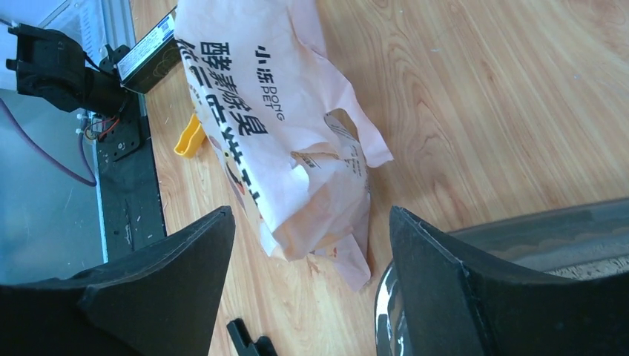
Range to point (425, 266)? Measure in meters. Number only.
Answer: 0.100
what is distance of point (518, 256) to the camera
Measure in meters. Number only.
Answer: 0.193
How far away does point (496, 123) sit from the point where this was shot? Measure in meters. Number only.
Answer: 0.300
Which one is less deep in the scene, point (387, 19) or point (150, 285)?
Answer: point (150, 285)
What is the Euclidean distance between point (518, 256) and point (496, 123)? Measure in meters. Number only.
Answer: 0.154
